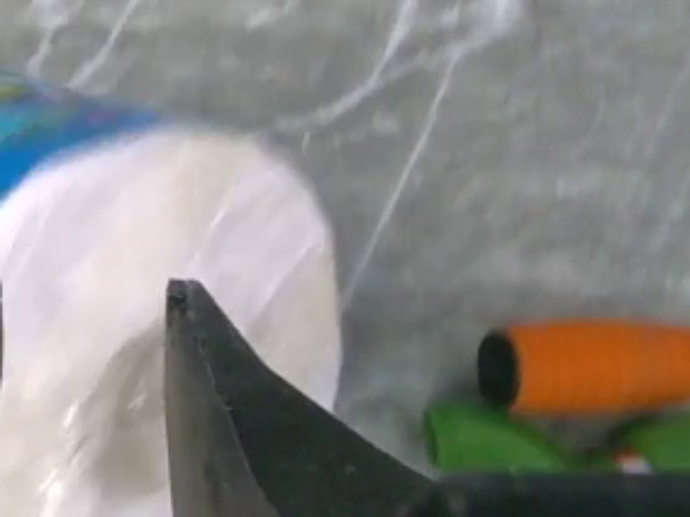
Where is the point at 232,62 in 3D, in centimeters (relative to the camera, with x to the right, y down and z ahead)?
(-3.4, -6.0, 32.0)

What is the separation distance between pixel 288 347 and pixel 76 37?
19.2cm

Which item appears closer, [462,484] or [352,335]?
[462,484]

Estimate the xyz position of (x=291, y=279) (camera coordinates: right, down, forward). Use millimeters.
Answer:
(-8, 3, 147)

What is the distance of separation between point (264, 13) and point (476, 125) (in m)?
0.073

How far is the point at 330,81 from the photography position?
32.7 centimetres

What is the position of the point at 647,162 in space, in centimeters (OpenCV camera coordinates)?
(9.0, -3.1, 35.0)

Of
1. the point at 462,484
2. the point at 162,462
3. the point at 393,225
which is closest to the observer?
the point at 462,484

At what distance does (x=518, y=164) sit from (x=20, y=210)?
0.753 feet

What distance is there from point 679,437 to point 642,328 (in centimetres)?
3.1

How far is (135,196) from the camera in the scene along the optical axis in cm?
13.6

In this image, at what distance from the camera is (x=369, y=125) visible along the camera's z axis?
0.329m

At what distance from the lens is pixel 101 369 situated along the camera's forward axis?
0.443ft

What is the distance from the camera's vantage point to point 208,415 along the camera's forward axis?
9.7cm

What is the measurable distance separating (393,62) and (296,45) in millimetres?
31

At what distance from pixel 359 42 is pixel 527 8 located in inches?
2.16

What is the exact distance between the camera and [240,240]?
0.471 feet

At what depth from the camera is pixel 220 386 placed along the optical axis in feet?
0.332

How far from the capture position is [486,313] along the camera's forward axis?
13.18 inches

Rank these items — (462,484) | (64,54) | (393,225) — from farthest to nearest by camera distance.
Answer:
(393,225) → (64,54) → (462,484)

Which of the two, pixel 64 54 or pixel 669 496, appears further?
pixel 64 54

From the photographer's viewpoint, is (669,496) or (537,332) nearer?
(669,496)

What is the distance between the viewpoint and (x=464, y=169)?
33.6 cm
